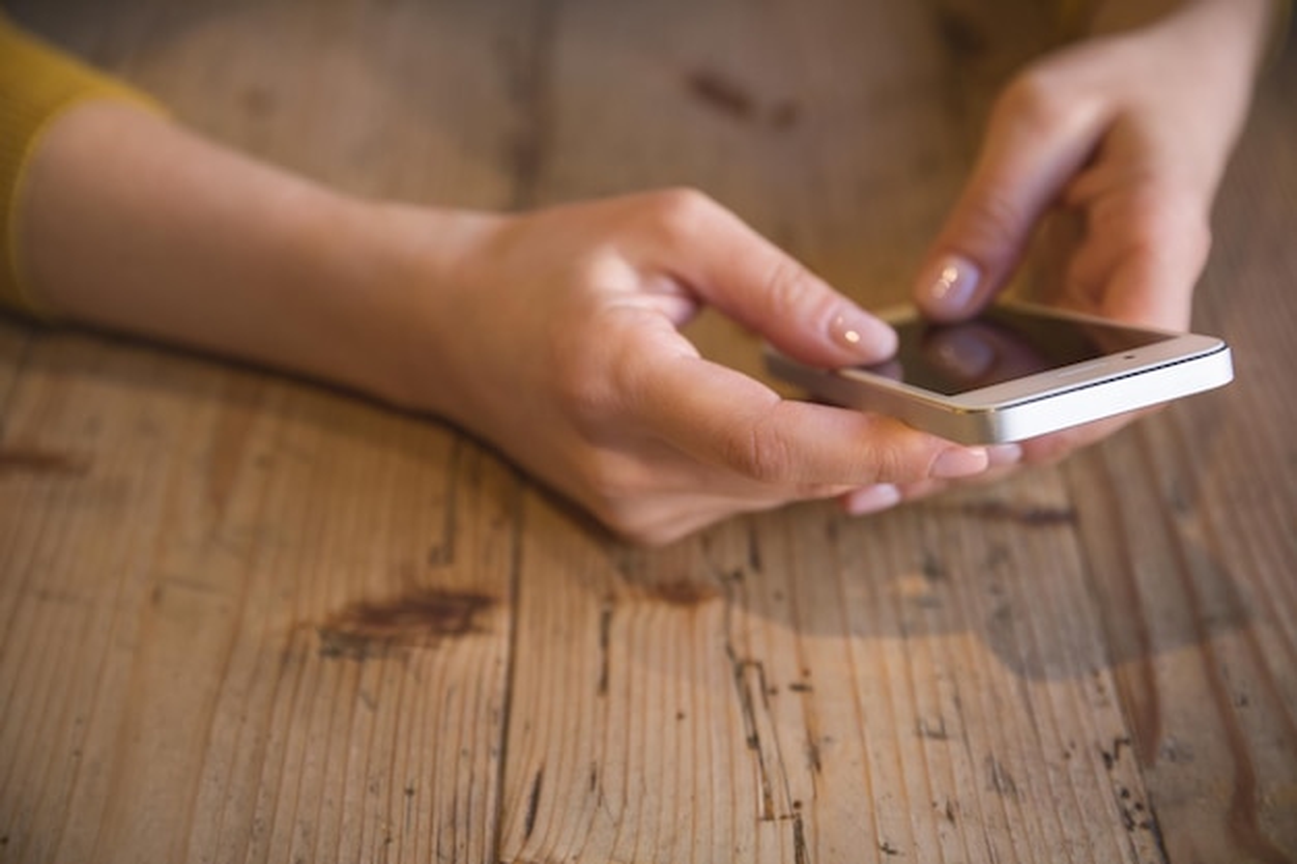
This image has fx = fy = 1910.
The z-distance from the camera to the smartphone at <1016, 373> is 40 centimeters.
